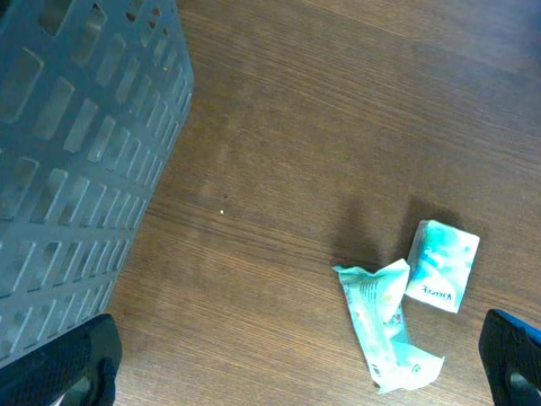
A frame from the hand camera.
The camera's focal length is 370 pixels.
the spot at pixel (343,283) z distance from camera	342mm
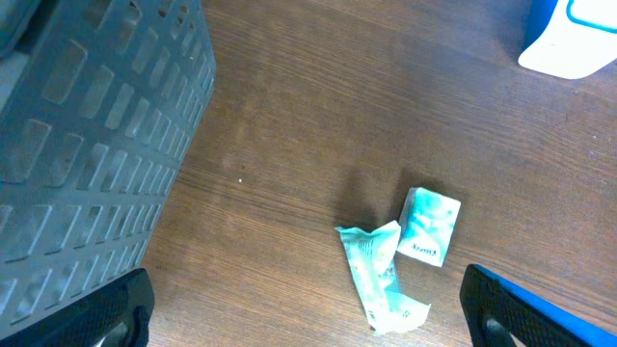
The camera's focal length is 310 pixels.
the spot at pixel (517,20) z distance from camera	413mm
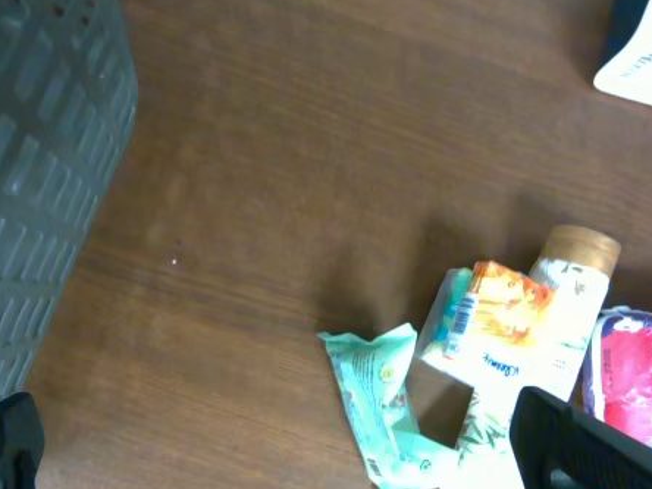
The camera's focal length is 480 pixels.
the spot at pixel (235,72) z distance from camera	389mm
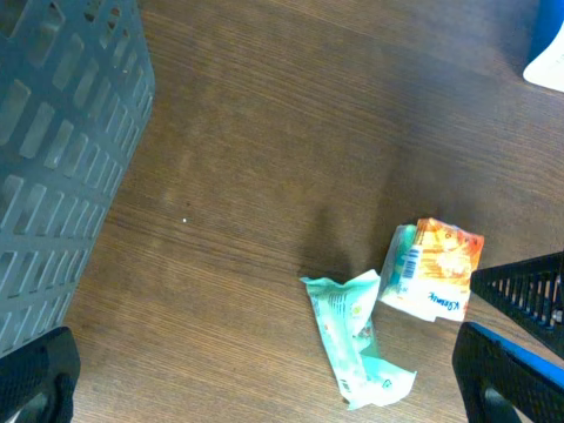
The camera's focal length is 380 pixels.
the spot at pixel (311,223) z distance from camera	372mm
